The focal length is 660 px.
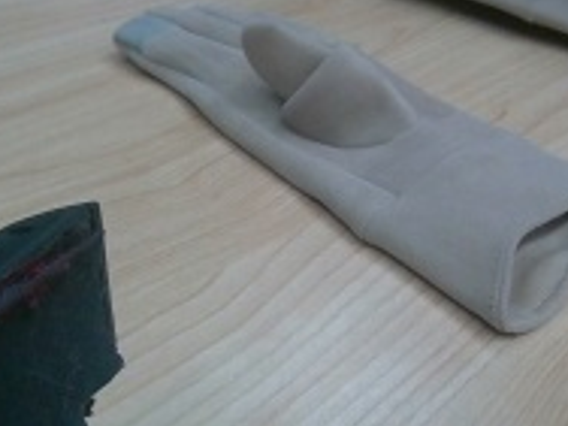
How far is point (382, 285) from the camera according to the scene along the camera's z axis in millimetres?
202

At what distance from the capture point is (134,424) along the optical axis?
166 millimetres

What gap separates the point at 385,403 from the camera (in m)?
0.167

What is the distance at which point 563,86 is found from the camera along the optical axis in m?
0.307

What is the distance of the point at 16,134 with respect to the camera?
0.907ft

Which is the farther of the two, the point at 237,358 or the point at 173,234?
the point at 173,234

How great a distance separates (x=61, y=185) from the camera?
0.810 ft

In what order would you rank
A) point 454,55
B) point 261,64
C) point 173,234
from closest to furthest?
point 173,234
point 261,64
point 454,55

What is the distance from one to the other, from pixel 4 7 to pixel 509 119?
0.934 feet

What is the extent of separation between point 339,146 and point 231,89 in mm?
57

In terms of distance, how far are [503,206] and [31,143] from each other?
0.183 m

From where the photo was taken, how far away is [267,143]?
0.846ft

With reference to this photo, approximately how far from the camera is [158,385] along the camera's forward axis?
17.5cm

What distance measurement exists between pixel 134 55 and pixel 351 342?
0.194m

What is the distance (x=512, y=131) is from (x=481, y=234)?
0.089 metres

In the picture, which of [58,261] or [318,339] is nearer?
[58,261]

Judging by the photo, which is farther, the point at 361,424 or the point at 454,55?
the point at 454,55

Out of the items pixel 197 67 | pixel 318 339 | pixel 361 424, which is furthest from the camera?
pixel 197 67

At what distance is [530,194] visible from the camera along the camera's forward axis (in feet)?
0.717

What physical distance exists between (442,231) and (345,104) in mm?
66

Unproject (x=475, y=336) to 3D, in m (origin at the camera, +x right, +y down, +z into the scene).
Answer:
(0.055, 0.036, 0.184)

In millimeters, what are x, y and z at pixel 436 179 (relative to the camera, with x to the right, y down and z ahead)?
(55, -12, 232)

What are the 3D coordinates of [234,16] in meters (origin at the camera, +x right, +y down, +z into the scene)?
(-0.024, -0.097, 0.330)
